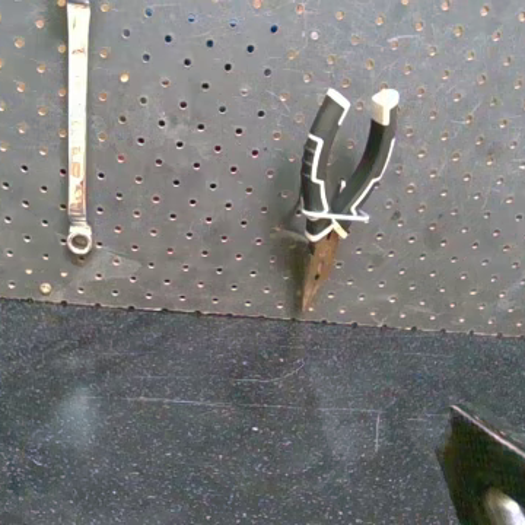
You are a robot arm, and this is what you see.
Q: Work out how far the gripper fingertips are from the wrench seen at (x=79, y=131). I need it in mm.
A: It measures 258 millimetres.
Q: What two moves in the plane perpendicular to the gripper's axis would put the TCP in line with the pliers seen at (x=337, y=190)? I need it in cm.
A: It's 7.7 centimetres to the right and 2.5 centimetres down in the gripper's frame.
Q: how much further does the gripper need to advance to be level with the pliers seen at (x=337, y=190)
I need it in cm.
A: Still 24.6 centimetres.
